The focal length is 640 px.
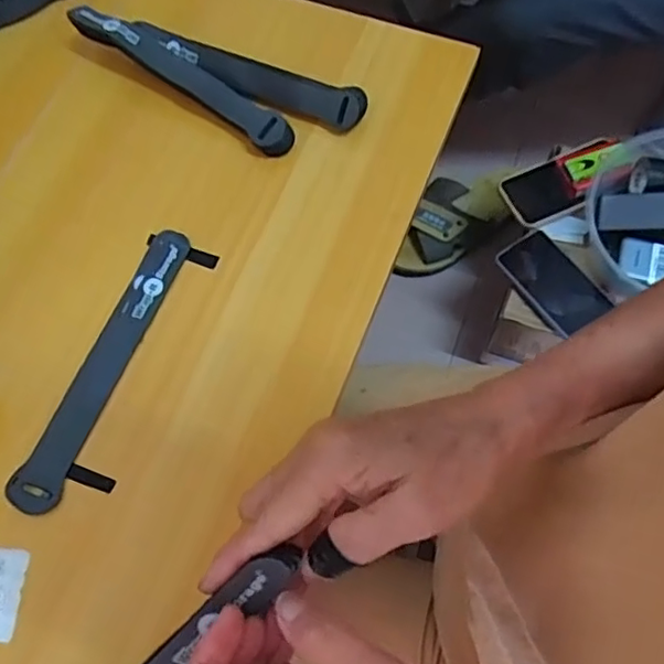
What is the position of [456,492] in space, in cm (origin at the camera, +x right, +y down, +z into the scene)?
(4.8, 6.2, 24.8)

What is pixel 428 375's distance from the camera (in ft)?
1.672

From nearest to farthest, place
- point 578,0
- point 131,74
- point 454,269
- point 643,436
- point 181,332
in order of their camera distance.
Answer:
point 643,436, point 181,332, point 131,74, point 578,0, point 454,269

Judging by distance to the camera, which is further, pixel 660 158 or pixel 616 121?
pixel 616 121

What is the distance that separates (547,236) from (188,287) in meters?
0.528

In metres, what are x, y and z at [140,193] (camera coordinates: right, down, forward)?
(-0.156, -0.113, 0.525)

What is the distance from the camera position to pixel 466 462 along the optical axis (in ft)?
0.831

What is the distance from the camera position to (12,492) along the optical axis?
386 mm

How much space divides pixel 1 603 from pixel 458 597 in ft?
0.879

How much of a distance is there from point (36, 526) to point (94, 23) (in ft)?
1.179

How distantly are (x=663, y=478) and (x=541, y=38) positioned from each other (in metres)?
0.654

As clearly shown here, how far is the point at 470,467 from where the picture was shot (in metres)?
0.253

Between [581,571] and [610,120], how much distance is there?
0.994m

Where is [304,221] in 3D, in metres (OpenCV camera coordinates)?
(-0.020, -0.081, 0.474)

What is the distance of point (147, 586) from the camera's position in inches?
14.95

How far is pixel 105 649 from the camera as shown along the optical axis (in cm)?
36.3

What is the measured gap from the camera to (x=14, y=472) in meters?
0.388

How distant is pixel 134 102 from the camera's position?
0.539 metres

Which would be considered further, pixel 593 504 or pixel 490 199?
pixel 490 199

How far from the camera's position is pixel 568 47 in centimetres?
76.3

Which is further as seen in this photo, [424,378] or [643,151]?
[643,151]

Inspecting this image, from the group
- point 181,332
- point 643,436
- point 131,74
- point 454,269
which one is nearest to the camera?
point 643,436

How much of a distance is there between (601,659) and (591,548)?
0.133 ft
